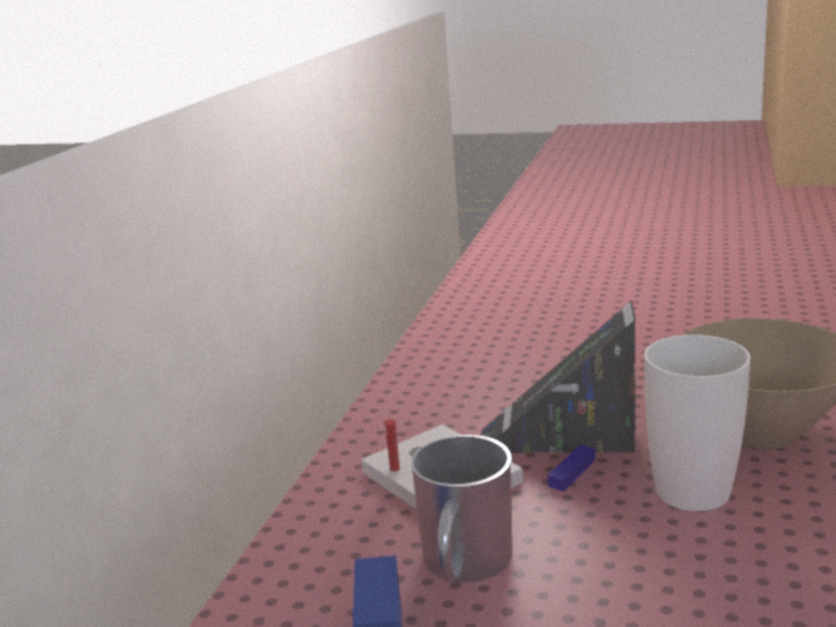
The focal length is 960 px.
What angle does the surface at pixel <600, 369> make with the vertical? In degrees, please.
0

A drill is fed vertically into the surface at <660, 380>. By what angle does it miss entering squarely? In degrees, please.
89

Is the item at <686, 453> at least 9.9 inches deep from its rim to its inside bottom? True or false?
False

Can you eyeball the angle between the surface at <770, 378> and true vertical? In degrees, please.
34

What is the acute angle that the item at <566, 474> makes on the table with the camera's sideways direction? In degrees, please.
54

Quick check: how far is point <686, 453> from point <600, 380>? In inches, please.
4.9

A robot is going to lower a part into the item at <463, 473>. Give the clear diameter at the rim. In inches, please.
2.9

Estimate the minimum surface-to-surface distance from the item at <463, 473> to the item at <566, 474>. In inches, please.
3.3

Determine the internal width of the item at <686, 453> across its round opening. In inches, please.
3.2

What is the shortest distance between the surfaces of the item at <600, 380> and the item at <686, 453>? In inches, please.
1.5

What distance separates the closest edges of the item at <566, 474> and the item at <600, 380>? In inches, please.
0.3

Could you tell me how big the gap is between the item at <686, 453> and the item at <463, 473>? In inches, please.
5.2

